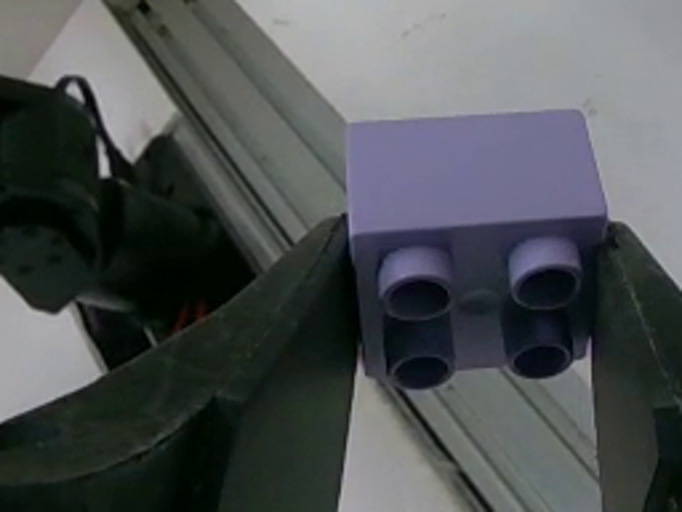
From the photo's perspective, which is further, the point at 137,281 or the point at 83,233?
the point at 137,281

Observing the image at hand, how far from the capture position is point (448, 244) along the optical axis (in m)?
0.131

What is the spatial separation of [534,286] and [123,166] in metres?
0.542

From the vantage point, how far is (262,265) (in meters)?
0.537

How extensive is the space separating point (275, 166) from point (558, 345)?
45.1 centimetres

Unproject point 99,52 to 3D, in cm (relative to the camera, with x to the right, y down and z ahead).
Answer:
(-16.7, -14.3, 75.4)

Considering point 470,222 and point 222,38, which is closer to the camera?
point 470,222

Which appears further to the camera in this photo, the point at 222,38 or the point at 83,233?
the point at 222,38

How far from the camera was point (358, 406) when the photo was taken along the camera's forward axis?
0.472m

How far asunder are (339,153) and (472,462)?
18.6 cm

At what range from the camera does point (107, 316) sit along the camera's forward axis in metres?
0.644

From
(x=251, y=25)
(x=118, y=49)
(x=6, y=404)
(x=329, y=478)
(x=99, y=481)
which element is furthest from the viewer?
(x=118, y=49)

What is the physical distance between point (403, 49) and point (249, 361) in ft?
1.481

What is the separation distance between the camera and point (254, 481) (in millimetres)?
92

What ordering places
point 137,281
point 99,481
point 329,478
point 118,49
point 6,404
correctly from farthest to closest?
1. point 118,49
2. point 6,404
3. point 137,281
4. point 329,478
5. point 99,481

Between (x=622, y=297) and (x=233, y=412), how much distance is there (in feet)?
0.149

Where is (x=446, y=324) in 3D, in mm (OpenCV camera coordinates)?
(14, 9, 141)

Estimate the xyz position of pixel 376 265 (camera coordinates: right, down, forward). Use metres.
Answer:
(0.005, 0.001, 0.134)

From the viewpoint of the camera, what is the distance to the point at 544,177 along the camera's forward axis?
0.131 m

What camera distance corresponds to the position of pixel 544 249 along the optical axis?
12.8 centimetres

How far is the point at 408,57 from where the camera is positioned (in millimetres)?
527

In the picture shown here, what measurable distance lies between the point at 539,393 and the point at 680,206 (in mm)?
92

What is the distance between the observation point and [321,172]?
55.3 cm
